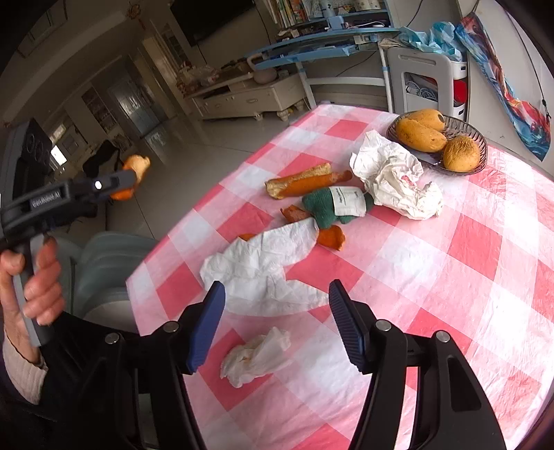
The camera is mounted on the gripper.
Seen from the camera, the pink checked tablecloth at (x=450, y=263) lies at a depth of 13.3 cm.
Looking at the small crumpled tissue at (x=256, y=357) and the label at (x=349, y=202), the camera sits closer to the small crumpled tissue.
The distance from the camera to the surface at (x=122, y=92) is 273.7 cm.
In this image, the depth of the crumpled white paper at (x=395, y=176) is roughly 16.1 cm.
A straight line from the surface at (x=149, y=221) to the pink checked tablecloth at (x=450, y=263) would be 150.6 cm long.
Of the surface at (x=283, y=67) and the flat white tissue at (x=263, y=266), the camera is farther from the surface at (x=283, y=67).
